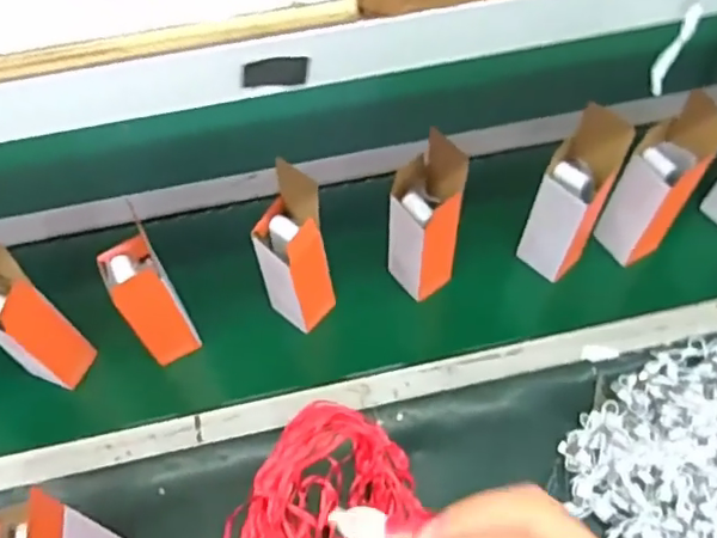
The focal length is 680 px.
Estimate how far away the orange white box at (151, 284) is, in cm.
79.4
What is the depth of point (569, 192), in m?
0.78
